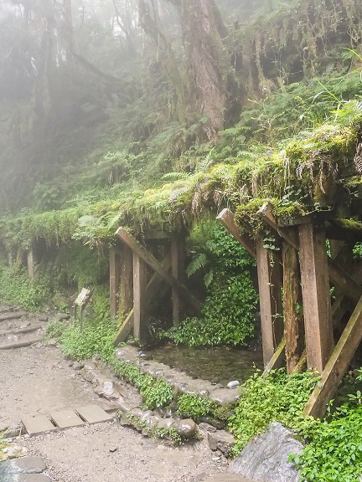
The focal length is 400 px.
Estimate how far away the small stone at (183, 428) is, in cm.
522.7
